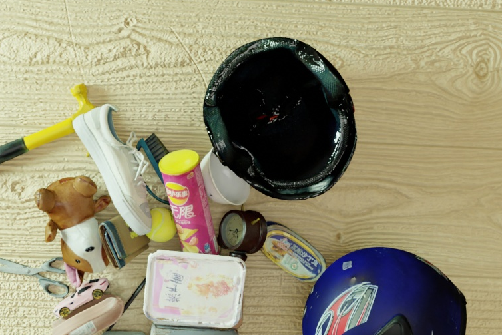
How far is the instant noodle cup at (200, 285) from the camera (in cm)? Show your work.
Edges: (144, 287), (244, 287)
Real size parallel to the image plane ≈ 18.0 cm
Apparent size = 244 - 144 = 100 px
Focal length ≈ 610 px
Distance from the camera = focal length * real size / apparent size = 610 * 18.0 / 100 = 109.8 cm
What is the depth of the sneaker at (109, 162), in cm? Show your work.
Edges: (87, 112), (150, 231)
Real size parallel to the image plane ≈ 24.0 cm
Apparent size = sqrt((150 - 87)^2 + (231 - 112)^2) = 135 px
Distance from the camera = focal length * real size / apparent size = 610 * 24.0 / 135 = 108.4 cm
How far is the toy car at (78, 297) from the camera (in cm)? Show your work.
Edges: (53, 314), (108, 281)
Real size parallel to the image plane ≈ 12.2 cm
Apparent size = sqrt((108 - 53)^2 + (314 - 281)^2) = 64 px
Distance from the camera = focal length * real size / apparent size = 610 * 12.2 / 64 = 116.3 cm
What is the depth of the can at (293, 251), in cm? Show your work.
Edges: (266, 223), (326, 268)
Real size parallel to the image plane ≈ 14.2 cm
Apparent size = sqrt((326 - 266)^2 + (268 - 223)^2) = 75 px
Distance from the camera = focal length * real size / apparent size = 610 * 14.2 / 75 = 115.5 cm
